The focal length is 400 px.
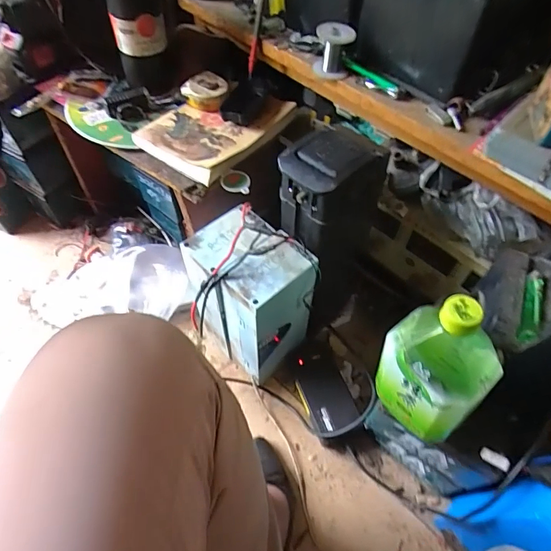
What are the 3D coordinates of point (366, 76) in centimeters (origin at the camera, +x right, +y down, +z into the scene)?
(12.6, -27.4, 54.9)

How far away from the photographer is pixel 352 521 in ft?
1.934

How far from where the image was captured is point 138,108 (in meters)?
0.641

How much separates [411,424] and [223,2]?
0.712 meters

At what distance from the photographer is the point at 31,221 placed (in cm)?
88.8

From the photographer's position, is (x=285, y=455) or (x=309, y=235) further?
(x=285, y=455)

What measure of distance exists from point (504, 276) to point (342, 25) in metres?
0.389

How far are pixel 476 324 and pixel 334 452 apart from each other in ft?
1.335

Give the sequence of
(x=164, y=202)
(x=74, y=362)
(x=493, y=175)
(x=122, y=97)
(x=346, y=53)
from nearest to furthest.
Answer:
(x=74, y=362) → (x=493, y=175) → (x=346, y=53) → (x=122, y=97) → (x=164, y=202)

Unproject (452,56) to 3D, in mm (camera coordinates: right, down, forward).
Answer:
(216, -267, 487)

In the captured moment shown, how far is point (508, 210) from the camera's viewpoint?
527 millimetres

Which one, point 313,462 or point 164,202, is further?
point 164,202

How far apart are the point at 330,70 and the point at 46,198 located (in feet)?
2.061

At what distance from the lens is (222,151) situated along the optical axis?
0.577m

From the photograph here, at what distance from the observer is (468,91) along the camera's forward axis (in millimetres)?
512

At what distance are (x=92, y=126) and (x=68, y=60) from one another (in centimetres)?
16.6

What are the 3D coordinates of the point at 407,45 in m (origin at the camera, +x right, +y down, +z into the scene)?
(0.175, -0.305, 0.529)

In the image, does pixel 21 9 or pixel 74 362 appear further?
pixel 21 9

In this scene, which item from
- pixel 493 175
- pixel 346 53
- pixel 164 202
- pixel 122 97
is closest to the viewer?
pixel 493 175

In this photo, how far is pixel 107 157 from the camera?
779 mm

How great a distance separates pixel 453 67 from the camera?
48.9 centimetres

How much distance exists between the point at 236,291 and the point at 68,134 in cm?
48.2

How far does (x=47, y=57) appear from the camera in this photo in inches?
27.43
